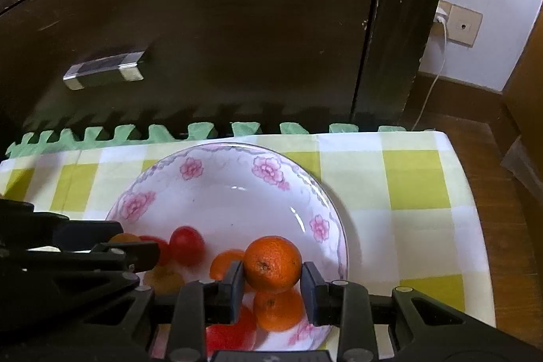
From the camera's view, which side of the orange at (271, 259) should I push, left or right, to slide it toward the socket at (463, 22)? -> Left.
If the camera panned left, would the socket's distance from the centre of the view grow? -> Yes.
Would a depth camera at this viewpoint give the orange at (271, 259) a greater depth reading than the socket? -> No.
